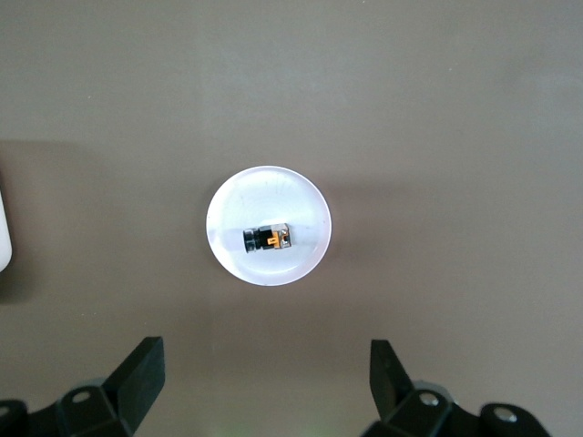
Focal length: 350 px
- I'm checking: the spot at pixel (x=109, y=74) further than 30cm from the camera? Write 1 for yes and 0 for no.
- 1
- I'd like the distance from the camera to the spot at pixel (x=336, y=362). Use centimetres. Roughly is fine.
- ~60cm
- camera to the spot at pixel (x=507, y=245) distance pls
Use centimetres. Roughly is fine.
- ~55cm
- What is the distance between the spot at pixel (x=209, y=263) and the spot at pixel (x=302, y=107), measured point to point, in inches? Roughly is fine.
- ~11in
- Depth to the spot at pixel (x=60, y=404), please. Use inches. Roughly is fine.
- ~4in
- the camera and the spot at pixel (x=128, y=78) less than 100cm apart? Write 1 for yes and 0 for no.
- 1
